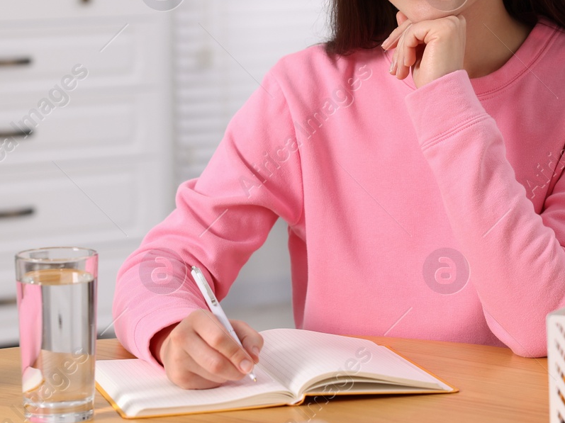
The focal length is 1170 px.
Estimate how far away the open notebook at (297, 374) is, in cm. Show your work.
Endpoints: (95, 383), (402, 358)
Real size ~ 30.2 cm
Size in pixels = sqrt((402 - 95)**2 + (383 - 358)**2) = 308 px
Depth = focal length * real size / size in pixels = 1170 * 30.2 / 308 = 114.7 cm
